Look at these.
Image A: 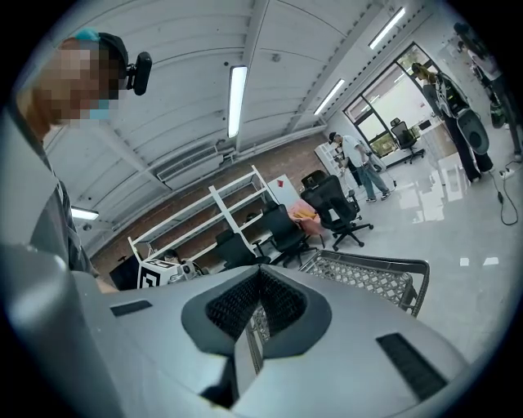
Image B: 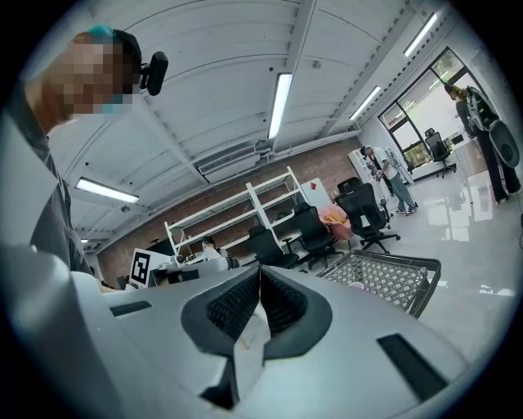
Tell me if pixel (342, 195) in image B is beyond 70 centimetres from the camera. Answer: yes
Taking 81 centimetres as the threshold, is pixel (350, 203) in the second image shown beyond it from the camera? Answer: yes
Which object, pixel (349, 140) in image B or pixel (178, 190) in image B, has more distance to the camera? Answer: pixel (349, 140) in image B
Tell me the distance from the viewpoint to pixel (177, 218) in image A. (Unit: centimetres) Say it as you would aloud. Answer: two hundred nineteen centimetres
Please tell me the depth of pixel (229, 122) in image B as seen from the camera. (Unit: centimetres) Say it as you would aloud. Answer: one hundred eighty-five centimetres
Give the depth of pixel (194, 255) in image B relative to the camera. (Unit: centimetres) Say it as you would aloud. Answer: two hundred twenty-six centimetres
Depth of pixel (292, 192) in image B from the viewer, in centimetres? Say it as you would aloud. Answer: two hundred fifty-seven centimetres
